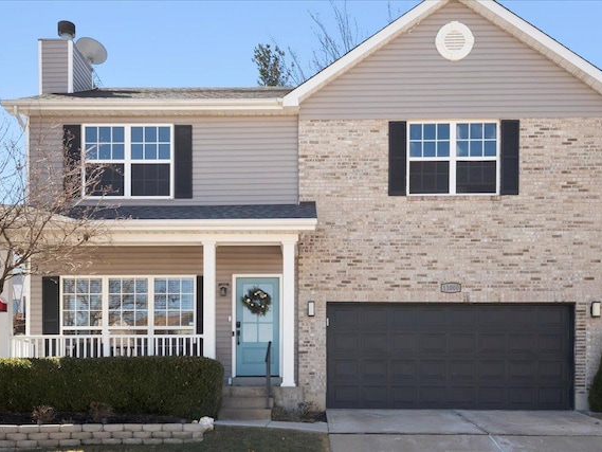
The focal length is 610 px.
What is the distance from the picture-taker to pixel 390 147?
11.8m

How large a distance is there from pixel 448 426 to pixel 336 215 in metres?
4.29

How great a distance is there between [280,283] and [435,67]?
204 inches

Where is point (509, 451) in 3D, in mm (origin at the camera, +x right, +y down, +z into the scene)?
(3066, 3316, 9013)

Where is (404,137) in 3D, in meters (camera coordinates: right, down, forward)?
(2.00, -1.72, 11.84)

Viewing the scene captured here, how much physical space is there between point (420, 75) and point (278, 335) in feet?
19.0

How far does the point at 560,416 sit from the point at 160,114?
9.47 meters

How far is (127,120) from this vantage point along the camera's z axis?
40.0 ft

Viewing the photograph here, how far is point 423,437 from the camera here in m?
9.60

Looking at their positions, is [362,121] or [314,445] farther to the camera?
[362,121]

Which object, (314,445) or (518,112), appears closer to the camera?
(314,445)

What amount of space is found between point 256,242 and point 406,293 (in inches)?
120

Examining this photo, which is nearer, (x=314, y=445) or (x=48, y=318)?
(x=314, y=445)

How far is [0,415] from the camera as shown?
10004mm

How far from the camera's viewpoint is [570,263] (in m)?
11.7

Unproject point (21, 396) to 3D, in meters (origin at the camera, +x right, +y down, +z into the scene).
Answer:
(-4.56, 2.78, 10.00)

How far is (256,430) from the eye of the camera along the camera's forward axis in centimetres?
961

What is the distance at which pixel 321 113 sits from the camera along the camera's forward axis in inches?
473

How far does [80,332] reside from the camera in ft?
39.8

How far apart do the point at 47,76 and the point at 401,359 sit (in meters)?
9.58

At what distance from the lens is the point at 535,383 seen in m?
11.8
